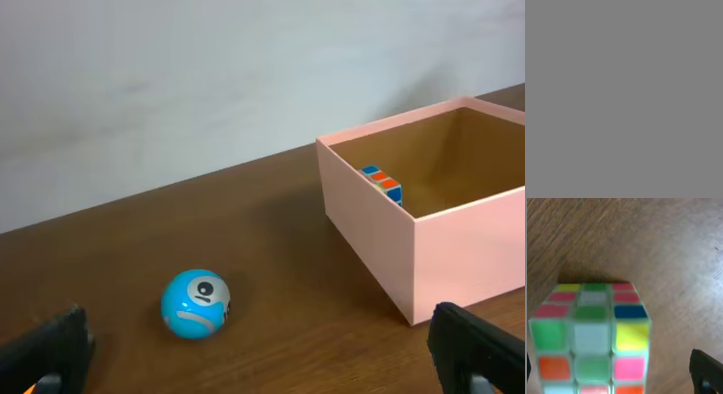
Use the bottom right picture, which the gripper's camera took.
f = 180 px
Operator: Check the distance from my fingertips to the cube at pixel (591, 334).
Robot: 23 mm
